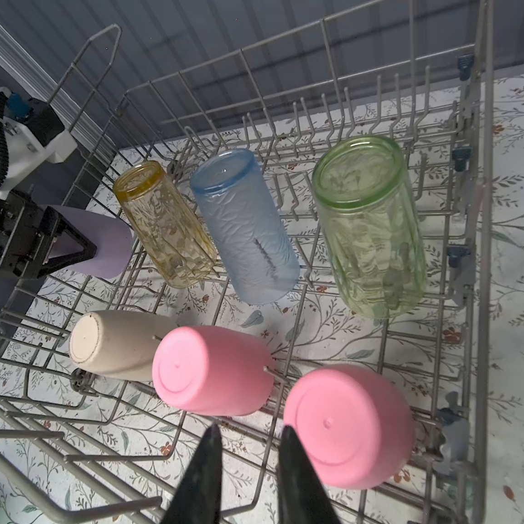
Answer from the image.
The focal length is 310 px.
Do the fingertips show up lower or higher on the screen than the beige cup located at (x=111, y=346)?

Lower.

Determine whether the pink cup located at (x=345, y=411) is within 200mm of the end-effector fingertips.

Yes.

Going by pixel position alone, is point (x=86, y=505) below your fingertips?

Yes.

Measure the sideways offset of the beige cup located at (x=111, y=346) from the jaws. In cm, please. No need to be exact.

Left: 14cm.

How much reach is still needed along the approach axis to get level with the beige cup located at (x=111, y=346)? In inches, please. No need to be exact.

Approx. 7in.

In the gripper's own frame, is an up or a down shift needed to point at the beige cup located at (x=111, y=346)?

Down.

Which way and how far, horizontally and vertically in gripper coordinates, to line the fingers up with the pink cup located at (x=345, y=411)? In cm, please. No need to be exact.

Right: 5cm, down: 6cm.

